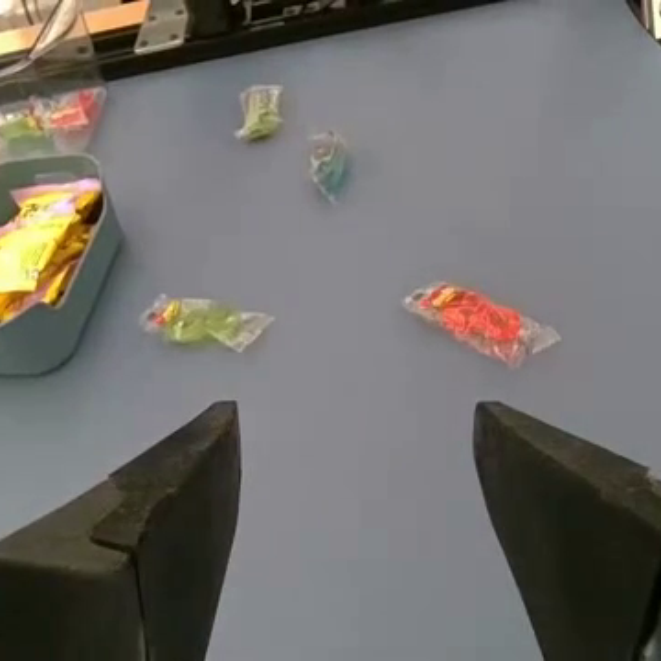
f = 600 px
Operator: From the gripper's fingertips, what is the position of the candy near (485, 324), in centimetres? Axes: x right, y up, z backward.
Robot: (8.9, 2.6, -21.4)
